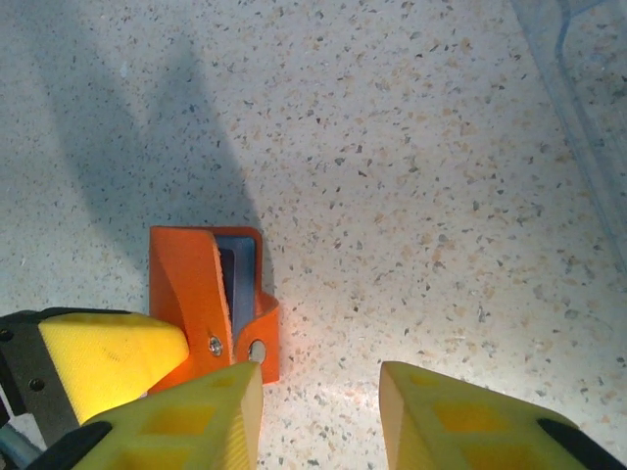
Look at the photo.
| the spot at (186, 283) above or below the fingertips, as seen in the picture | above |
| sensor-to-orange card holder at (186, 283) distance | 17.5 centimetres |
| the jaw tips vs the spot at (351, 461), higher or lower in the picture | higher |
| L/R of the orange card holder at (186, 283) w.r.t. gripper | left |
